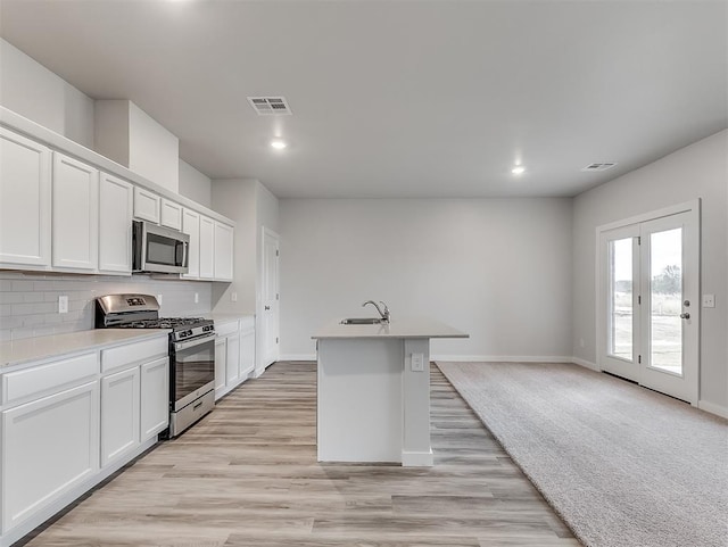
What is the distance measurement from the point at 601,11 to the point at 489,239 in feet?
15.4

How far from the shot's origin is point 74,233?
2.63 metres

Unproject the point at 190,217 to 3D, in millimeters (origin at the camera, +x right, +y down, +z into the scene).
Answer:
(-1815, -583, 4332)

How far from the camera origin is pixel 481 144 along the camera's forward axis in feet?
14.0

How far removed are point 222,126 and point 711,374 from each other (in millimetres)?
5200

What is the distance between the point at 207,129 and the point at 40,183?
5.62 ft

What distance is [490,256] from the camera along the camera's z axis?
675 centimetres

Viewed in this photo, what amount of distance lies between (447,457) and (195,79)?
10.6 ft

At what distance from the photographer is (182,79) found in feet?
9.53

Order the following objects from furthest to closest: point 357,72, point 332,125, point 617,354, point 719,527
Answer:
point 617,354 > point 332,125 > point 357,72 > point 719,527

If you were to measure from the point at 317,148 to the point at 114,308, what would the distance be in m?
2.44

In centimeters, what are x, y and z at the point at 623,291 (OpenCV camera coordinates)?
(343, 24, 546)

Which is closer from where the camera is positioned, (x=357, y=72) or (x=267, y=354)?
(x=357, y=72)

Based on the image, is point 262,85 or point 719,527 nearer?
point 719,527

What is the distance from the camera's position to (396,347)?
2947mm

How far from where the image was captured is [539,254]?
22.1 feet

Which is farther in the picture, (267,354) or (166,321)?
(267,354)

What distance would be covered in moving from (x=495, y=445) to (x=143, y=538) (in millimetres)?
2412

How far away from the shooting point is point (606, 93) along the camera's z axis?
123 inches

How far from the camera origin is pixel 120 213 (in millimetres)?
3109

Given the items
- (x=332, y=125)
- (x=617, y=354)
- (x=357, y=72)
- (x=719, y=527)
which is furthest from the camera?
(x=617, y=354)

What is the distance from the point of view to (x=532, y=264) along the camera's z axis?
265 inches

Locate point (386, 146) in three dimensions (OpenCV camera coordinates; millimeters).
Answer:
(230, -1318, 4285)
